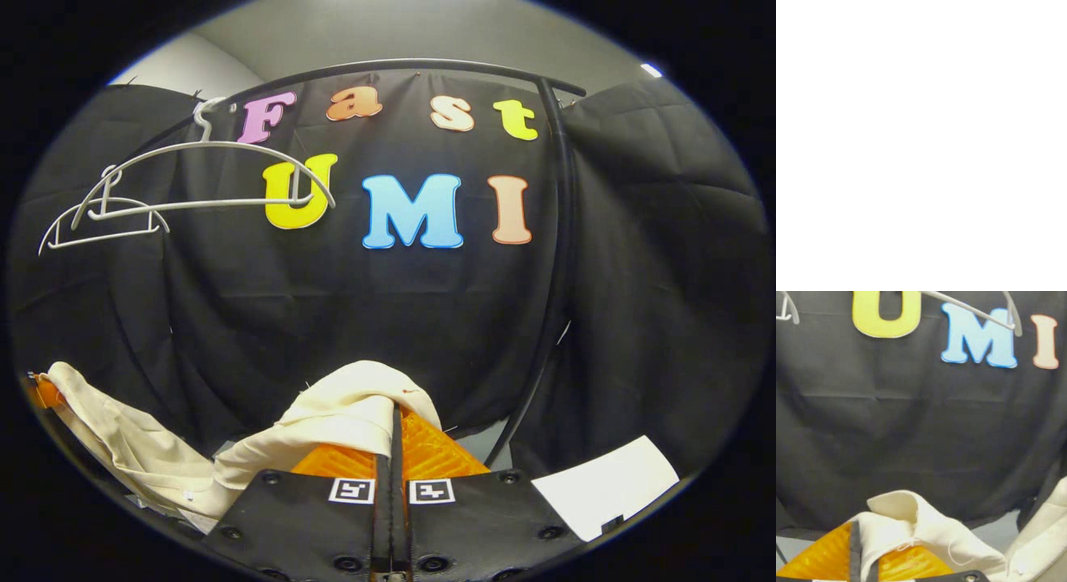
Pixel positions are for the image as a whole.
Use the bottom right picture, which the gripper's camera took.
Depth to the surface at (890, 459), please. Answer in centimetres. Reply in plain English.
100.3 centimetres.

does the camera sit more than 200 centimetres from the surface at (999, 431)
no

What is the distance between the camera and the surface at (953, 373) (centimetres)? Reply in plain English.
Estimated at 88.7 centimetres.

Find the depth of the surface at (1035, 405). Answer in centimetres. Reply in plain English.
The depth is 101.5 centimetres.

